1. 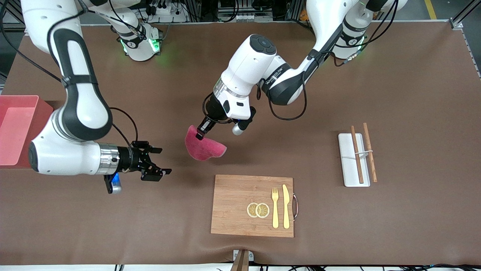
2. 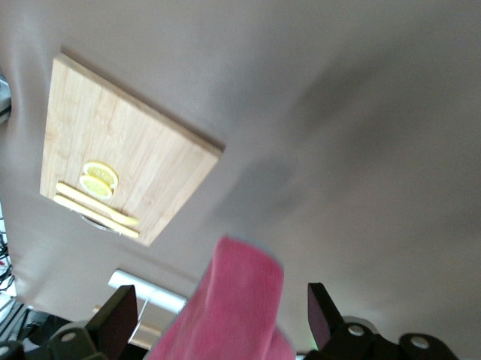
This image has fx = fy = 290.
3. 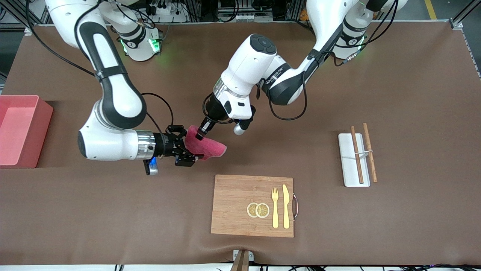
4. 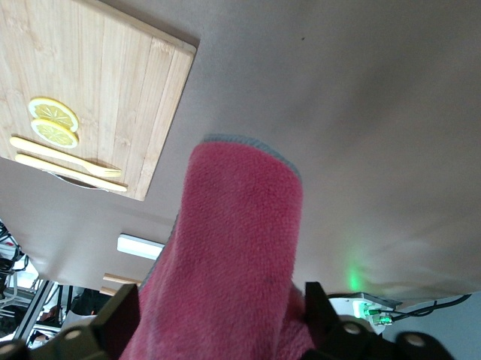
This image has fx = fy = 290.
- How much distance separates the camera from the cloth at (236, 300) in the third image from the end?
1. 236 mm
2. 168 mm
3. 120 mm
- 1
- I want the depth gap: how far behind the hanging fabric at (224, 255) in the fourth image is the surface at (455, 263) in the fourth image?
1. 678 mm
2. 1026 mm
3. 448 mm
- 3
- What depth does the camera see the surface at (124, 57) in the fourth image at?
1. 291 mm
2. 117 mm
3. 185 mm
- 1
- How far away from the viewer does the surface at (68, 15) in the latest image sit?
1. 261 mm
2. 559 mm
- 1
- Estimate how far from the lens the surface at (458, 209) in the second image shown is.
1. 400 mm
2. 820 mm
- 1
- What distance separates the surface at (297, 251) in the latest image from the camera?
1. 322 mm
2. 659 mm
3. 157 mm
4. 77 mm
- 2
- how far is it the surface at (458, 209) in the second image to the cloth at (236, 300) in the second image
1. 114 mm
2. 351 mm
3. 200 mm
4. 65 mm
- 2
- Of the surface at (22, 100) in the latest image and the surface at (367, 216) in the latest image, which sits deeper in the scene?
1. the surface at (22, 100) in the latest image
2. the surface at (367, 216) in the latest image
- 2
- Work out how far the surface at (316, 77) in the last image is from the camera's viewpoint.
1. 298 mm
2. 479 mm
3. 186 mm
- 1
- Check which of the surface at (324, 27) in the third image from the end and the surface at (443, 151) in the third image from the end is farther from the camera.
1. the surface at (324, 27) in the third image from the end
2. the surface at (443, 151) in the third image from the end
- 2
